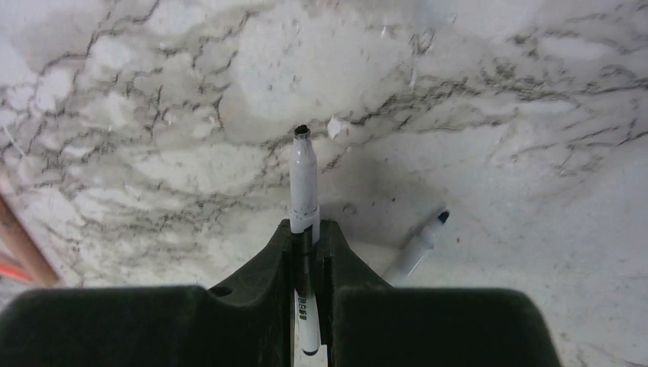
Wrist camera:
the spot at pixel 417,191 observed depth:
132 mm
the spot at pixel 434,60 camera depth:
110 mm
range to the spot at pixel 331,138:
133 mm
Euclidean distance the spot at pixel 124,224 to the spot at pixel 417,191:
169 mm
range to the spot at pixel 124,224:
194 mm
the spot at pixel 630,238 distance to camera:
117 mm
